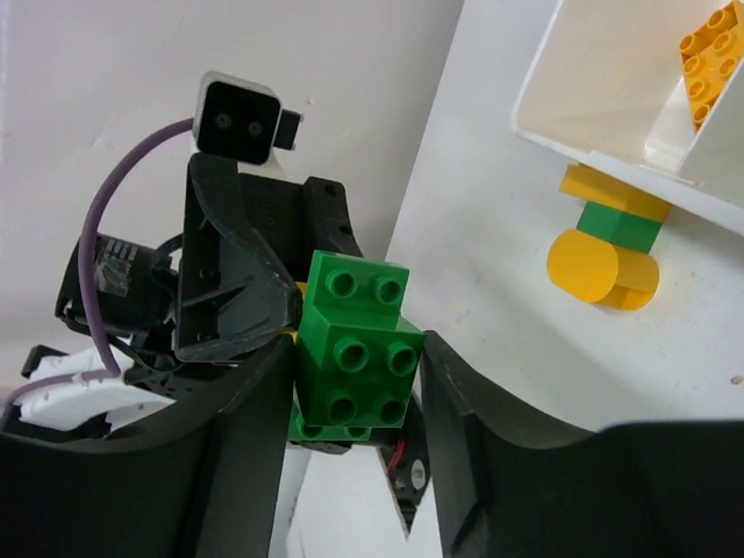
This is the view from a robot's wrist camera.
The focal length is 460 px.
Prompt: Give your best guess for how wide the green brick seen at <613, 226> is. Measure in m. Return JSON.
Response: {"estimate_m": 0.018}

